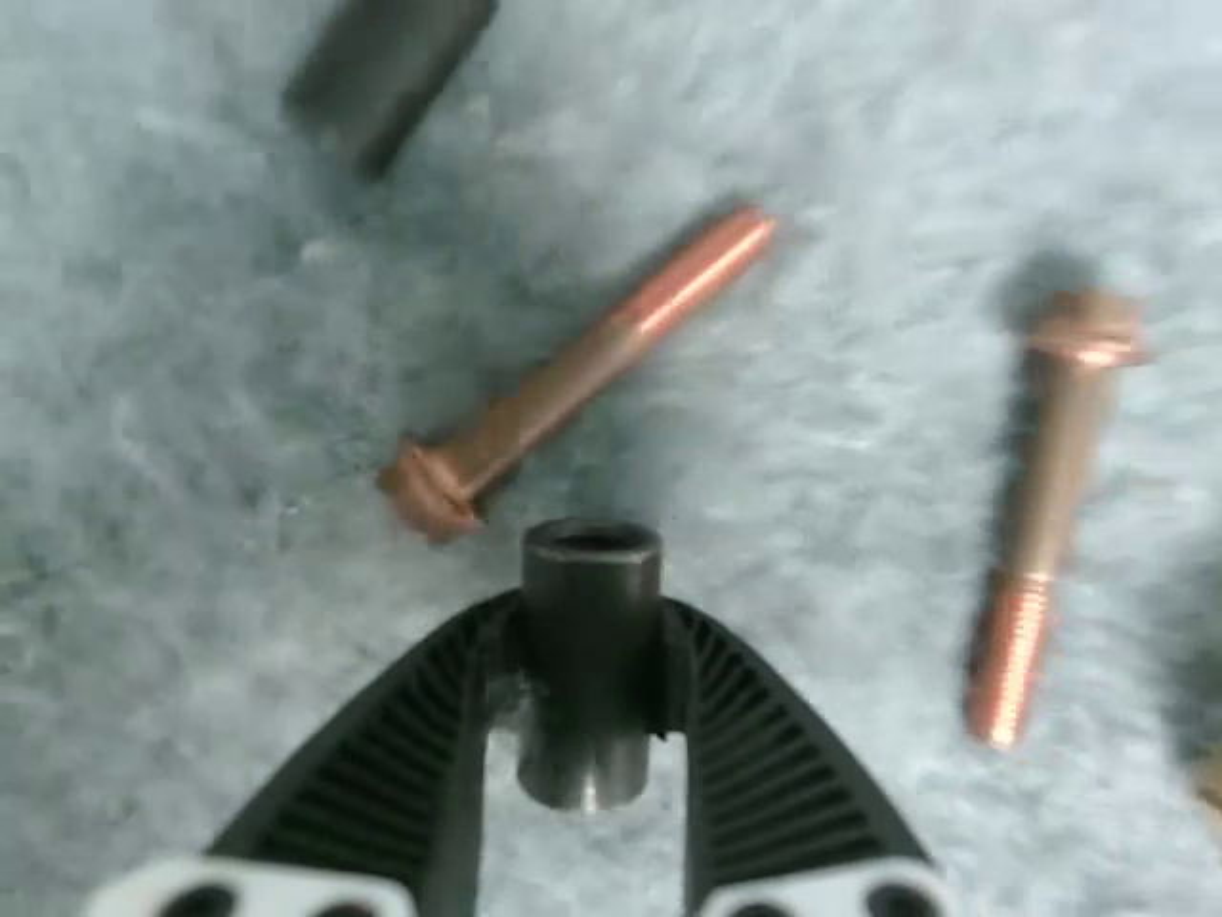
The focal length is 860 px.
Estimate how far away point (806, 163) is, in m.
0.142
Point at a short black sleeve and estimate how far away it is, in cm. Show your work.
Pixel: (589, 660)
Edges: (591, 811), (594, 520)
Apparent size = √((594 - 591)² + (811 - 520)²) = 291 px
Physical size ≈ 3.9 cm
Distance from the camera = focal length · physical size / apparent size = 860 · 3.9 / 291 = 11.5 cm
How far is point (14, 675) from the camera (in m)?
0.139
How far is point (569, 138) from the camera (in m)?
0.140
